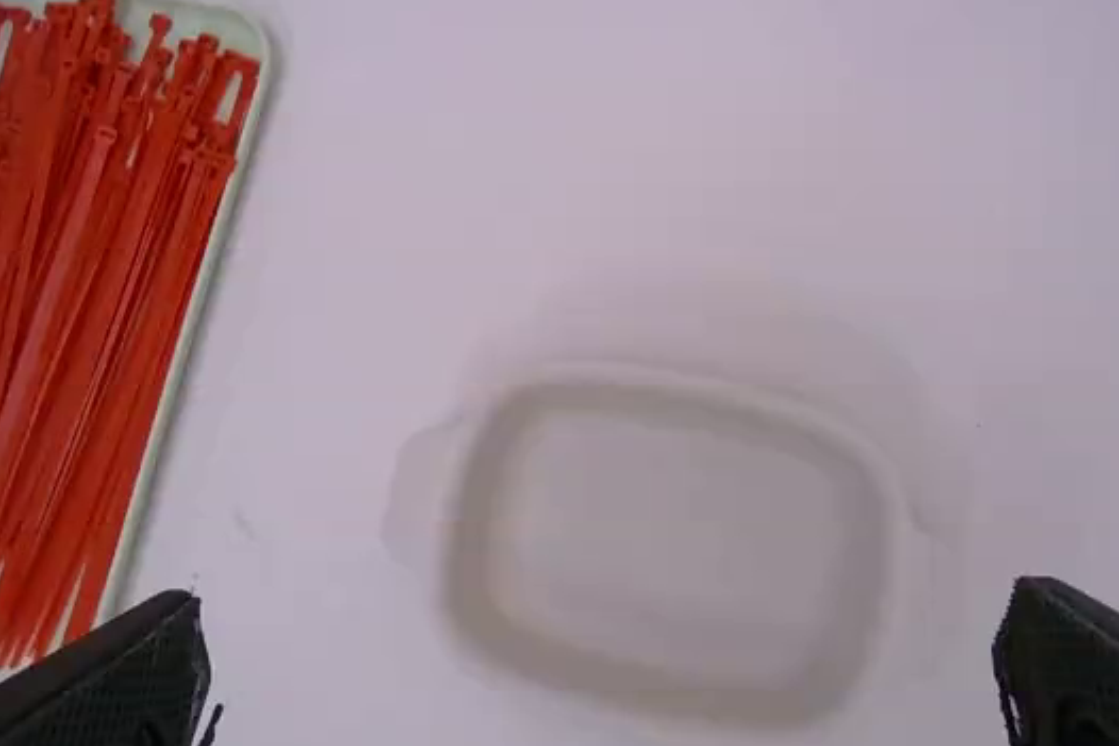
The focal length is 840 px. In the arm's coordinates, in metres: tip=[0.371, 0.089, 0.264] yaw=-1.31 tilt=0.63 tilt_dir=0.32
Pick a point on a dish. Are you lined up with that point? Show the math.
Dish: at (664, 532)
Where the gripper would land if it went straight down: (641, 517)
Error right in the image ≈ 0.011 m
Error up in the image ≈ -0.007 m
Image right, in the arm's axes = (cos(yaw), sin(yaw)) = (cos(-1.31), sin(-1.31)) = (0.258, -0.966)
Image up, in the arm's axes = (-sin(yaw), cos(yaw)) = (0.966, 0.258)
Move = error right · image right + error up · image up = 0.011 · (0.258, -0.966) + (-0.007) · (0.966, 0.258) = (-0.004, -0.012) m
Goal = tip + move = (0.371, 0.089) + (-0.004, -0.012) = (0.367, 0.077) m
Distance to move = √((-0.004)² + (-0.012)²) = 0.013 m
Lined up (within 0.02 m)? 0.013 < 0.02, so yes
